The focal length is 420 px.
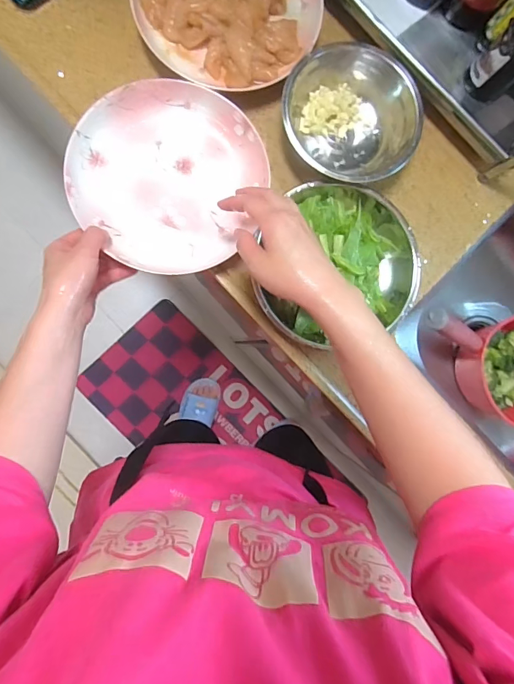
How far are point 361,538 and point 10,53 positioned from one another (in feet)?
1.879

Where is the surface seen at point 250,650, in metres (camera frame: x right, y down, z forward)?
(-0.003, 0.137, 0.202)

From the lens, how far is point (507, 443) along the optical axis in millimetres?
738

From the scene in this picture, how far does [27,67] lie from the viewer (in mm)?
432

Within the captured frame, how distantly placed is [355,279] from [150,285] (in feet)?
2.835

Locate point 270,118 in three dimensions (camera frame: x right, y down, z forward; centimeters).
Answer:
(1.5, -26.3, 47.8)

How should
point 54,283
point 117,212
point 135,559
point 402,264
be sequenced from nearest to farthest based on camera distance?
point 135,559, point 54,283, point 117,212, point 402,264

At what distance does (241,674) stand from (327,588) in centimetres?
6.9

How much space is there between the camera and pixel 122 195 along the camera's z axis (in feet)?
1.454

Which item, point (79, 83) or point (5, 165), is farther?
point (5, 165)

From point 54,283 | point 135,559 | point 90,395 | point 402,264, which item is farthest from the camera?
point 90,395

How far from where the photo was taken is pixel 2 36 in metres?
0.426

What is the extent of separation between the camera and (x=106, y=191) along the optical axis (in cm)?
43.9

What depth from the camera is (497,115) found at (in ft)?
1.709

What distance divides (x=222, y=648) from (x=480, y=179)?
546 mm

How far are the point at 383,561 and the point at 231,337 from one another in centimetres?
98.2

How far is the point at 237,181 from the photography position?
0.459m

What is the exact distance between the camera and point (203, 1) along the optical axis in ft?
1.423

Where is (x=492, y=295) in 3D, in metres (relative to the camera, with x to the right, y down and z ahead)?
(0.414, -0.086, 0.761)

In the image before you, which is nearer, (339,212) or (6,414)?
(6,414)

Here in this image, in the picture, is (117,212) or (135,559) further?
(117,212)

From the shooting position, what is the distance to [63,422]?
1.184 ft

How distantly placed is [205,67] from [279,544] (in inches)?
18.91
